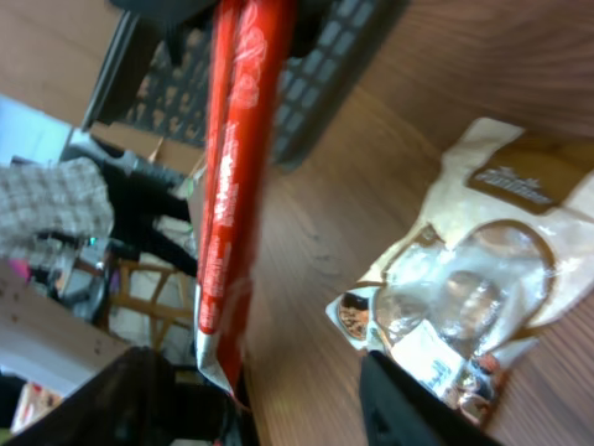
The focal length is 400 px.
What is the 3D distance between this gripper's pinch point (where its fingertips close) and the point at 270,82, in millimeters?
66

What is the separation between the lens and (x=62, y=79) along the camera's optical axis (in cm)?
70.7

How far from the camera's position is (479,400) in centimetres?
27.2

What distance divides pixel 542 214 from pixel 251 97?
247 mm

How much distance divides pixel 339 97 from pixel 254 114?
0.468 m

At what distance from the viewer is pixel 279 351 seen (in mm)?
481

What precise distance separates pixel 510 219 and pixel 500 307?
59 mm

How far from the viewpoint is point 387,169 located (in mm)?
432

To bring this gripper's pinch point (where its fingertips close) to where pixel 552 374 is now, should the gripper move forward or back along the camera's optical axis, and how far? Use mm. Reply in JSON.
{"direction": "forward", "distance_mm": 166}

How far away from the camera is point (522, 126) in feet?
1.075

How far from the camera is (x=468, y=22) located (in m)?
0.407

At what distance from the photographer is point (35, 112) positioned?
0.710 meters

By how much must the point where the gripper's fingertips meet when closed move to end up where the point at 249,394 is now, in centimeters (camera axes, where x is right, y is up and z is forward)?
(-5.1, -18.1, 40.6)

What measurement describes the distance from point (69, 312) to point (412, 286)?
0.304 meters

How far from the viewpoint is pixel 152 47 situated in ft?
1.272

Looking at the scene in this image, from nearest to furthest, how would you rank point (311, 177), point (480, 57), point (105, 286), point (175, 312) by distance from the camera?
point (480, 57) → point (311, 177) → point (105, 286) → point (175, 312)

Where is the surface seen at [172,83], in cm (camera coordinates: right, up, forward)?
(-13.6, 15.2, 42.4)

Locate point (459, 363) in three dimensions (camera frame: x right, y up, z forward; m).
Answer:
(0.108, -0.094, 0.279)

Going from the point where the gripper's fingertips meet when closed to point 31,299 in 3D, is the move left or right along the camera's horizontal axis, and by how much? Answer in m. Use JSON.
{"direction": "left", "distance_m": 0.213}

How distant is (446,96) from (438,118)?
2.3 centimetres

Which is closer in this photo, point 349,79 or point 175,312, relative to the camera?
point 349,79

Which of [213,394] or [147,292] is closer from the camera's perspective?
[213,394]

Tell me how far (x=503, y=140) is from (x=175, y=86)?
0.321m

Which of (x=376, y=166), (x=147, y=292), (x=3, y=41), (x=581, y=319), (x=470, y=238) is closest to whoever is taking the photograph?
(x=581, y=319)

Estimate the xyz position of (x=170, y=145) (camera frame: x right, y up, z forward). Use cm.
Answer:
(-28.1, 17.1, 86.3)

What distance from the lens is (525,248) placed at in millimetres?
272
